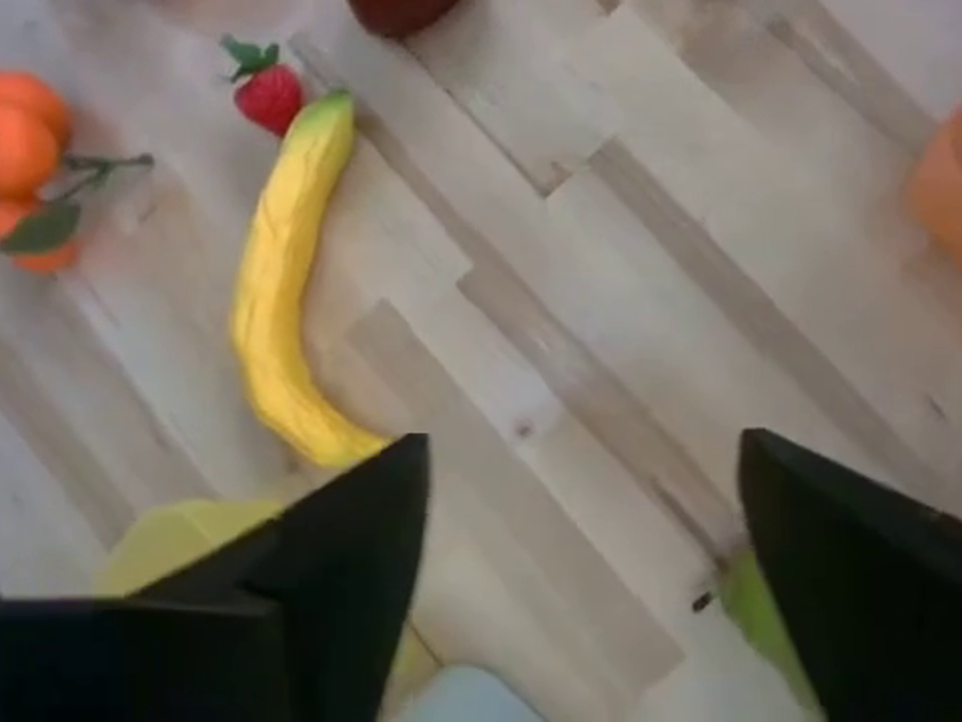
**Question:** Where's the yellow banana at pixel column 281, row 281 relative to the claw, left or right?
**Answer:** The yellow banana at pixel column 281, row 281? left.

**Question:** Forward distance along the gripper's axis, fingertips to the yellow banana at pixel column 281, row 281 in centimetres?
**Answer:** 19.5 cm.

